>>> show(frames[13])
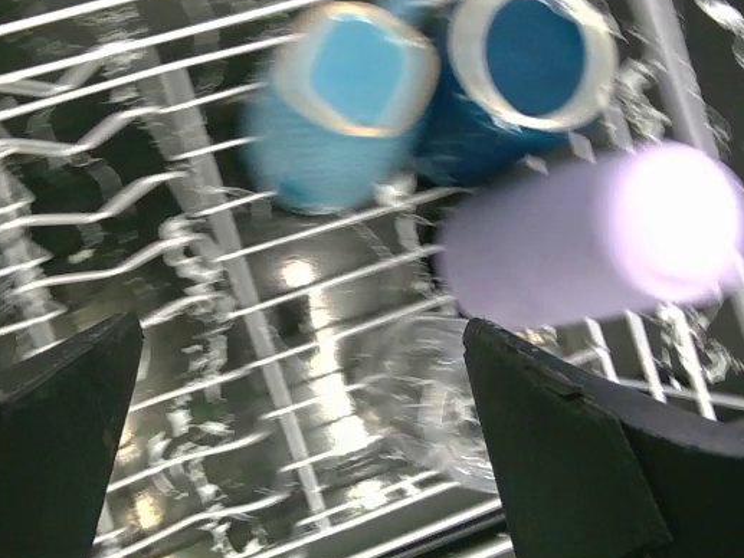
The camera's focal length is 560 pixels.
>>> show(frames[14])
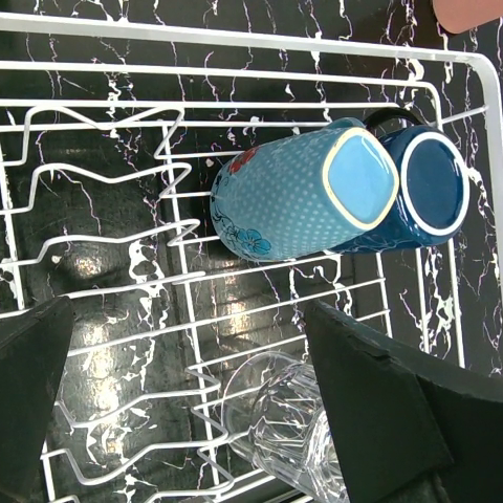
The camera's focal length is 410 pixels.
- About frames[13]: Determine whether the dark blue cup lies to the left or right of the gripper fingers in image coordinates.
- Right.
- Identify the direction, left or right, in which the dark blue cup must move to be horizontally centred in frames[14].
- Left.
